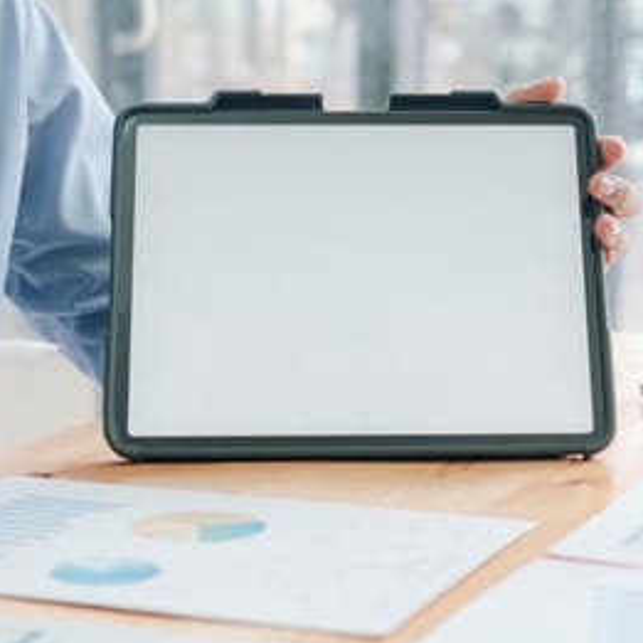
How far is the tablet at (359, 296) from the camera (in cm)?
99.8
